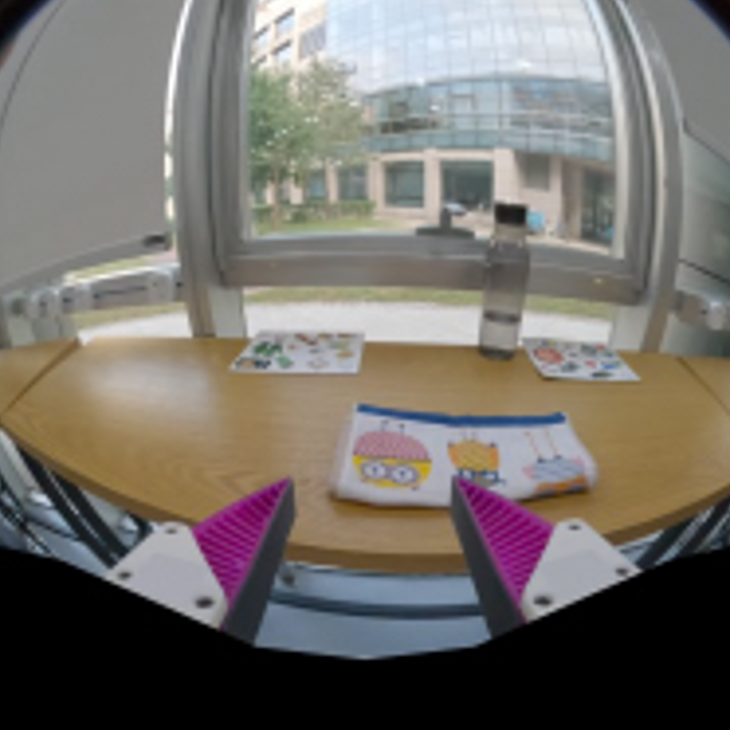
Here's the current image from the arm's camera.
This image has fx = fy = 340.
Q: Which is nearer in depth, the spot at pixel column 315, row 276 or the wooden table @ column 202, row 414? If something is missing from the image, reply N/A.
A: The wooden table @ column 202, row 414.
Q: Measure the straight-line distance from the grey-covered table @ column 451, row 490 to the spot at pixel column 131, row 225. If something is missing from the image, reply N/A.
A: N/A
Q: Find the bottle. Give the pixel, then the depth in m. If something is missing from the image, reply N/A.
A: column 504, row 288, 0.485 meters
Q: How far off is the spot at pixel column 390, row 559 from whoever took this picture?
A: 0.260 meters.
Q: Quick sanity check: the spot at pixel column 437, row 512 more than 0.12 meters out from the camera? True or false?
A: True.
